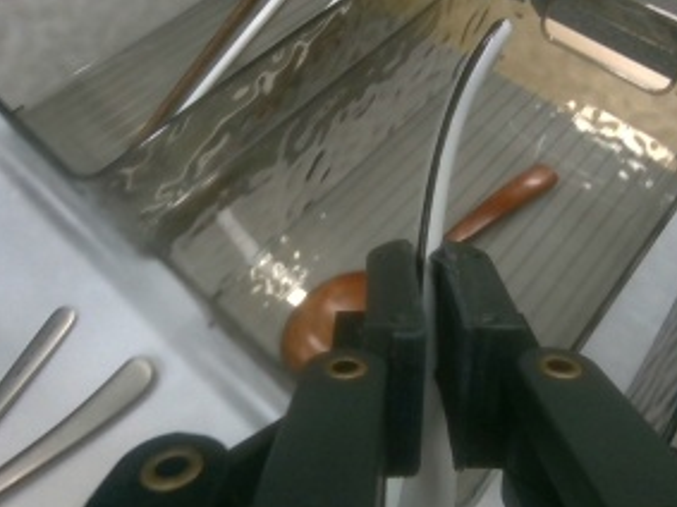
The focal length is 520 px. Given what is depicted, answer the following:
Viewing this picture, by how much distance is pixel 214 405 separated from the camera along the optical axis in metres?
0.250

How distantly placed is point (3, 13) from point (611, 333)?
36.8 cm

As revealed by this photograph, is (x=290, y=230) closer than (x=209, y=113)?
No

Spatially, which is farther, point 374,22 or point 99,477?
point 374,22

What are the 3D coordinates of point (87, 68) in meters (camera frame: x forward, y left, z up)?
(0.353, 0.165, 0.122)

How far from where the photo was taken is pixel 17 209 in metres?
0.309

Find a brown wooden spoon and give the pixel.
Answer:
(491, 204)

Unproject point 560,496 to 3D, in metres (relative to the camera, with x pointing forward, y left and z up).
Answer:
(0.053, -0.023, -0.025)

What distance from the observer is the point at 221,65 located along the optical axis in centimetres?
34.8

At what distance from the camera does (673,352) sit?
20.7 centimetres

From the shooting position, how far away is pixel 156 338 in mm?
268

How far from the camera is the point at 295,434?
0.057 meters

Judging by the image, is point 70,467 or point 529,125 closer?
point 70,467

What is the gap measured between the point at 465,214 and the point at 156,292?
171 millimetres

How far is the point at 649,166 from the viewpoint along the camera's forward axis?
0.969 feet

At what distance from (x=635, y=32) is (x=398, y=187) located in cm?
15.4

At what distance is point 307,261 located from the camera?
28.0 centimetres

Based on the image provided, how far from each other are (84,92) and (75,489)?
9.41 inches

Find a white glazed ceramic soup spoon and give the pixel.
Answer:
[455,127]
